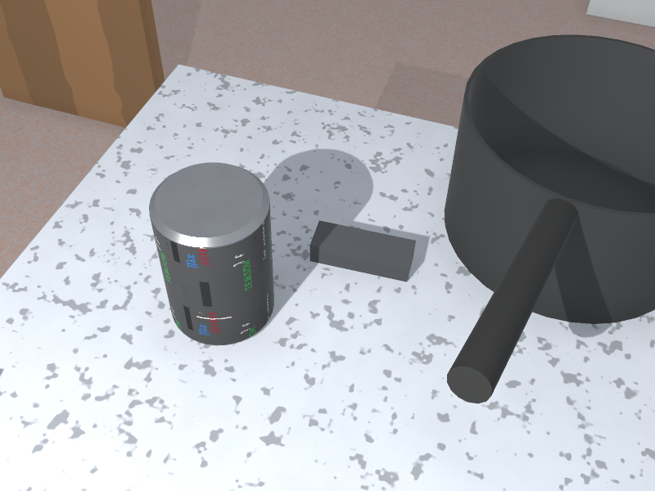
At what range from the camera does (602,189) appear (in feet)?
2.014

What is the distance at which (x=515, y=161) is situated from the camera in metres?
0.635

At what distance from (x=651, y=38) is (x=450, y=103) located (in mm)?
829

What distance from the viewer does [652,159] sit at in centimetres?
60.3

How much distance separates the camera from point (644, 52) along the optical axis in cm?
56.1

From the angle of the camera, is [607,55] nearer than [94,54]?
Yes

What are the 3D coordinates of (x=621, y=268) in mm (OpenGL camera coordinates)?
(193, -15, -475)

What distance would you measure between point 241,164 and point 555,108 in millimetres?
274

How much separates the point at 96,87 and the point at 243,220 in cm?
171.5

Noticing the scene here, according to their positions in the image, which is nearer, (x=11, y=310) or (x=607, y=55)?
(x=11, y=310)

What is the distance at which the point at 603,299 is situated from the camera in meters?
0.501

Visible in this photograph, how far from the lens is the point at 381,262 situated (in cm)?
53.7

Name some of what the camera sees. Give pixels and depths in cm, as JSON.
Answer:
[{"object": "can", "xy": [215, 251], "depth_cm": 42.6}, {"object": "pot", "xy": [569, 147], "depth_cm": 64.4}]

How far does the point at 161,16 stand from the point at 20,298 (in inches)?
84.19

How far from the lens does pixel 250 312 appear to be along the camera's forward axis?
19.01 inches

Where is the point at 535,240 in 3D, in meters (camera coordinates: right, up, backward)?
(0.118, 0.003, -0.410)

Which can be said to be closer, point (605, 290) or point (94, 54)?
point (605, 290)

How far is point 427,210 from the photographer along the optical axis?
23.50 inches
